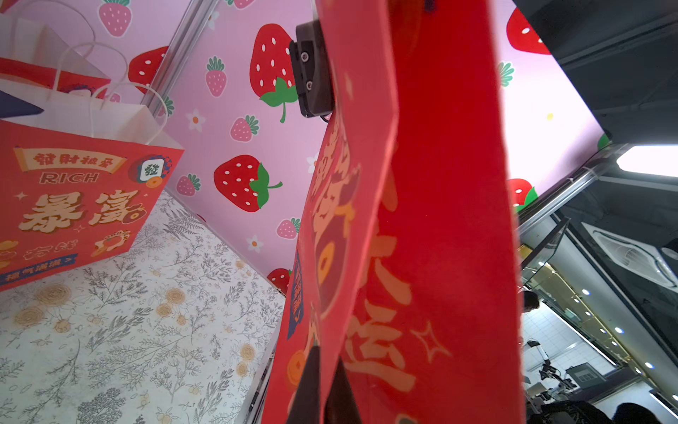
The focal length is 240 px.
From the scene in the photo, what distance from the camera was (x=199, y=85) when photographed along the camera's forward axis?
67.8 cm

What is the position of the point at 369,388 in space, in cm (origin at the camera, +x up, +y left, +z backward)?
(-4.7, -1.2, -7.0)

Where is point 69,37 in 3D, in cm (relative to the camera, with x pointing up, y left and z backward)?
(33.6, 51.2, -46.5)

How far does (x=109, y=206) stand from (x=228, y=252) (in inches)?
14.03

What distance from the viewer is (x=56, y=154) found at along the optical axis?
279mm

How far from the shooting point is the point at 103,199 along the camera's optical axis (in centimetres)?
36.9

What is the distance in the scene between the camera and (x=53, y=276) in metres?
0.396

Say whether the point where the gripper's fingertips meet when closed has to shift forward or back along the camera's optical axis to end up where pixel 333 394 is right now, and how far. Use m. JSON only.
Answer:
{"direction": "back", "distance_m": 0.029}

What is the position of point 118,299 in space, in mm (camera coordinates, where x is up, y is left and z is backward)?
(-137, 394, -438)

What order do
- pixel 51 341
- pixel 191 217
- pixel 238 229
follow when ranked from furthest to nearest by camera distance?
pixel 238 229
pixel 191 217
pixel 51 341

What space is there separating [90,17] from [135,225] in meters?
0.397

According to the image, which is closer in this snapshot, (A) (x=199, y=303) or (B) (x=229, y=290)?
(A) (x=199, y=303)

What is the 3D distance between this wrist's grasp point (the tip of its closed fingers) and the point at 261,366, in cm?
54.4

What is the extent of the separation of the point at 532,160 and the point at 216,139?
2.864 ft

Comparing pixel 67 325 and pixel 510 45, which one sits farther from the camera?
pixel 510 45

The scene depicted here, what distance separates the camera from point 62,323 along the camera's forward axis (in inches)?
14.38

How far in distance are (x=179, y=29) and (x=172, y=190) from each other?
1.413ft

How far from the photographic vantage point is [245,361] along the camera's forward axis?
1.727 feet

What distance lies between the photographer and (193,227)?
69.1cm

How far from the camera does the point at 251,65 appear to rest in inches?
25.37

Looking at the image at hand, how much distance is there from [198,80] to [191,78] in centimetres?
2.2

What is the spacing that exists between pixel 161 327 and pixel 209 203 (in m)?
0.404

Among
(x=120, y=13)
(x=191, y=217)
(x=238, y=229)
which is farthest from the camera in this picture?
(x=238, y=229)

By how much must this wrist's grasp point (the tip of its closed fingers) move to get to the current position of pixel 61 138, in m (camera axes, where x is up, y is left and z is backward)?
(0.139, 0.310, -0.176)

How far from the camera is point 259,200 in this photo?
0.747m

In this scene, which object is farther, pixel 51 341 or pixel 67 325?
pixel 67 325

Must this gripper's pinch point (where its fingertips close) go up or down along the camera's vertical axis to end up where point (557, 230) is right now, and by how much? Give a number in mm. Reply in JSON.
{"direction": "up", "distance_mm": 31}
